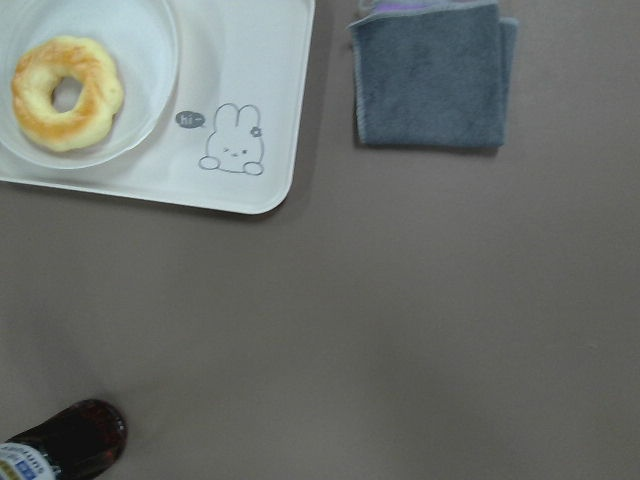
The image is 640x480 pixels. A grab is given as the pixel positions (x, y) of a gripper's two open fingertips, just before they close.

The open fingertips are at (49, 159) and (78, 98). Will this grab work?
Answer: Yes

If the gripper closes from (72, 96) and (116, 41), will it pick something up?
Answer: Yes

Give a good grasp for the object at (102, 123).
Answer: [[73, 93], [105, 35]]

